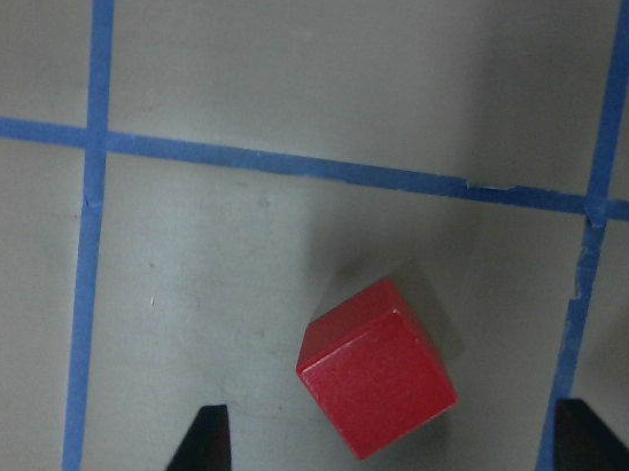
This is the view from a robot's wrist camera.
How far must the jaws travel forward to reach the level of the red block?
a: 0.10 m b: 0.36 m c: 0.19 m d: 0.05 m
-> d
